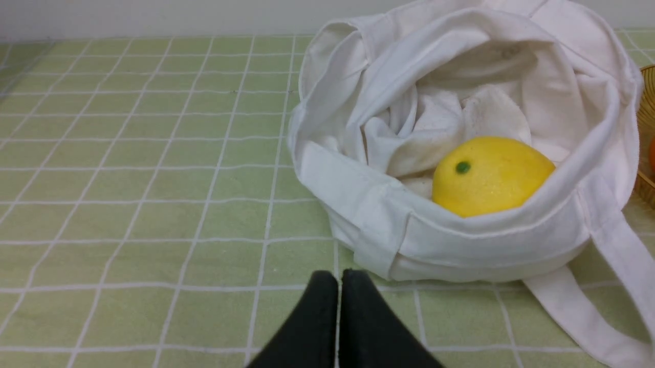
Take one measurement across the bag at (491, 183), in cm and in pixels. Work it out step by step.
True size ≈ 16.8 cm
Opposite edges: (301, 183), (634, 183)
Apparent size = 634 − 301 = 333 px
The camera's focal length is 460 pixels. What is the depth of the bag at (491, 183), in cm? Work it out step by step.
Distance from the camera = focal length × true size / apparent size = 460 × 16.8 / 333 = 23.2 cm
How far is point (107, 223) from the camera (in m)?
0.326
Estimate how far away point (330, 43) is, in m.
0.338
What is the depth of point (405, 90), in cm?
29.4
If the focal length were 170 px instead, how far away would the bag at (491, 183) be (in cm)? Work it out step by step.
Distance from the camera = focal length × true size / apparent size = 170 × 16.8 / 333 = 8.6 cm
